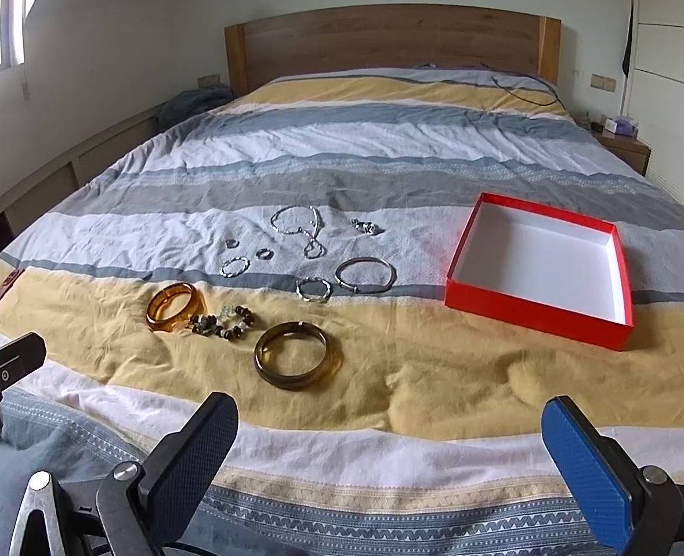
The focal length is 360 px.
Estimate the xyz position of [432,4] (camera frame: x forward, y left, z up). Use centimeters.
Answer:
(140.3, -40.4, 141.9)

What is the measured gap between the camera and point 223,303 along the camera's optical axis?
0.395m

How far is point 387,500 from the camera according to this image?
0.679 feet

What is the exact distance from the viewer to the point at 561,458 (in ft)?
0.259

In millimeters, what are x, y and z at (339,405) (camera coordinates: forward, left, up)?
(284, 4, -105)

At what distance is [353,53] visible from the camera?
1.643m

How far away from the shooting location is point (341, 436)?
0.251 metres

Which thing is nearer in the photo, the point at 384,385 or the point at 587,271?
the point at 384,385

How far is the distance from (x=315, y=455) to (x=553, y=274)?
0.338 meters

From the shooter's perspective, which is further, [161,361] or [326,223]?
[326,223]

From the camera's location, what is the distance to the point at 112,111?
1.488 m

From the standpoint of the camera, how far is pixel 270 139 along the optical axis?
0.960 metres

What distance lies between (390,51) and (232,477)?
1940 mm

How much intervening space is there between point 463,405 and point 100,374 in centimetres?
38.0

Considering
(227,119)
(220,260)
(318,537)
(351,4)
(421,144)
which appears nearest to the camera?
(318,537)

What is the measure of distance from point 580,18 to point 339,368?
2.175 meters

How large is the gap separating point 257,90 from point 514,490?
5.873ft

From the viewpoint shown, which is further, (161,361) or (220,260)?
(220,260)

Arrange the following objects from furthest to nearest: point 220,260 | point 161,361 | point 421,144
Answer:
point 421,144 > point 220,260 > point 161,361

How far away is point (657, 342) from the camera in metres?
0.269

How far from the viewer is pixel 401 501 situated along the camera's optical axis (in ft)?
0.670

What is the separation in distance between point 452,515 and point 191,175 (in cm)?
86.1

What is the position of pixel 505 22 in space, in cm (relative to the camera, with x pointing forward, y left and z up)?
(136.1, -78.4, 134.4)
